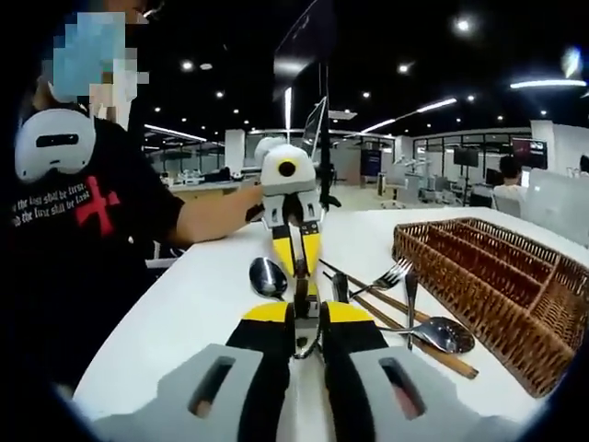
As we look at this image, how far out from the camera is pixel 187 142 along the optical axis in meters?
5.06

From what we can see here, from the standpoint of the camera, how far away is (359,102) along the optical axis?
4.14 metres

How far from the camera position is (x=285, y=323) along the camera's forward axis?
87mm

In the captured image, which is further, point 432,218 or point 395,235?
point 432,218

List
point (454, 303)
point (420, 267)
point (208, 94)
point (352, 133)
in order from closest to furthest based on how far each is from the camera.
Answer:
point (454, 303), point (420, 267), point (208, 94), point (352, 133)

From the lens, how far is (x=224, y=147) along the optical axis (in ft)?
17.81

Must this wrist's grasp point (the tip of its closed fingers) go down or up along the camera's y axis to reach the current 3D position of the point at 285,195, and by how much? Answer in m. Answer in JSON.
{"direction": "up", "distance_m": 0.083}

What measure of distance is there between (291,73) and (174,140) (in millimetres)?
6118

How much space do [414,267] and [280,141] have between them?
0.27 meters

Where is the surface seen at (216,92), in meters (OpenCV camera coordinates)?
(-1.934, -2.697, 3.394)

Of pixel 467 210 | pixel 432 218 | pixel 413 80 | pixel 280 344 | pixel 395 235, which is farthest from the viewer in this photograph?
pixel 413 80

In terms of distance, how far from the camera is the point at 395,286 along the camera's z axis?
0.22 m

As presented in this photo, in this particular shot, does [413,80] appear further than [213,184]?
Yes

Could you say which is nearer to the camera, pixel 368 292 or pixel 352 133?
pixel 368 292

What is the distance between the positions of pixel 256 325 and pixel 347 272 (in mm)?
211

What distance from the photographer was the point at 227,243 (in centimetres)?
37.4

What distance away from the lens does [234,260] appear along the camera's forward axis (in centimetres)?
30.7

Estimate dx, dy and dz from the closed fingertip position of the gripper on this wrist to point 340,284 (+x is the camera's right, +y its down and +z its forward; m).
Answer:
(0.033, 0.029, 0.095)

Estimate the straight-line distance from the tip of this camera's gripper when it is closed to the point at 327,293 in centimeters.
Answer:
10.5

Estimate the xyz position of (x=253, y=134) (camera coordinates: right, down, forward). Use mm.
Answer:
(-1558, -2452, 5539)

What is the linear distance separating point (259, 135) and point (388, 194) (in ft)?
13.38

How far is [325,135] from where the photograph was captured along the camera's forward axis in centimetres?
76.5

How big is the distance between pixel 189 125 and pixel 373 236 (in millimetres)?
6398

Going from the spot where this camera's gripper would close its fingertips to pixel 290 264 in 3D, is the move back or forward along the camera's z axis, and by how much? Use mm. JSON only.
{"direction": "forward", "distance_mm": 84}

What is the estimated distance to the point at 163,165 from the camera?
492.6 centimetres

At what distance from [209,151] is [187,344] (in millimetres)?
6275

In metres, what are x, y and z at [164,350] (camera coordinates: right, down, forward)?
(-0.128, 0.124, 0.110)
